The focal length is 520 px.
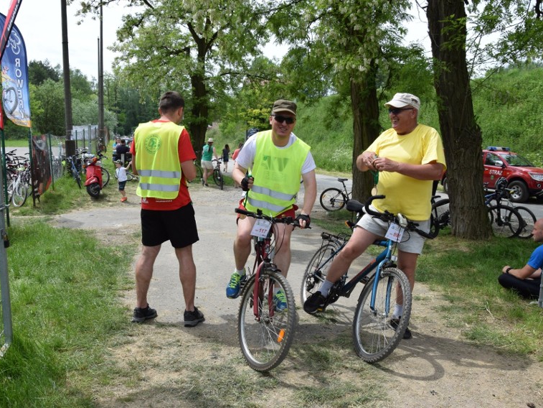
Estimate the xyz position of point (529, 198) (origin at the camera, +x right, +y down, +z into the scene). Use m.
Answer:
(9.15, -0.19, 18.15)

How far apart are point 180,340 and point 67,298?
1.49 metres

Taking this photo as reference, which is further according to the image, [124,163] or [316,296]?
[124,163]

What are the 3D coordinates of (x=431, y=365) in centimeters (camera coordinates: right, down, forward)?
(120, 121, 385)

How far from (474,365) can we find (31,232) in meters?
7.24

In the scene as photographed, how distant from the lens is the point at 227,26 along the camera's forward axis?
528 inches

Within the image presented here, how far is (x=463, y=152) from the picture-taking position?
8491mm

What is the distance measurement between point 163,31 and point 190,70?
7.13 ft

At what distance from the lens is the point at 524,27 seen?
7649 mm

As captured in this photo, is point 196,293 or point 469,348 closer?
point 469,348

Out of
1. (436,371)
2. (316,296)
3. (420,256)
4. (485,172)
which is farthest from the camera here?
(485,172)

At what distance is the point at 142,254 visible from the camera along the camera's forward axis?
4.59 m

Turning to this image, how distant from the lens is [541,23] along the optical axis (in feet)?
23.8

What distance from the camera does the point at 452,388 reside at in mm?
3502

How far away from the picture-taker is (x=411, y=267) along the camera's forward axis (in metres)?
4.23

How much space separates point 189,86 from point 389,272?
2029 cm

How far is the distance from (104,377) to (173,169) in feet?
5.61

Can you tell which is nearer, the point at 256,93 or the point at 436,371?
the point at 436,371

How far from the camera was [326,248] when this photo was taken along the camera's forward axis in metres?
5.05

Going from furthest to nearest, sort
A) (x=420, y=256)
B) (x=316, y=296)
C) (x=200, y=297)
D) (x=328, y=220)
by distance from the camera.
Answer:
1. (x=328, y=220)
2. (x=420, y=256)
3. (x=200, y=297)
4. (x=316, y=296)

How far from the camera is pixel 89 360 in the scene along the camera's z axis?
3.75 meters

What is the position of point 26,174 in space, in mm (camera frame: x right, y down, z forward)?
(-5941, -704, 12656)

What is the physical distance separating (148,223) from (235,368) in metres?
1.49
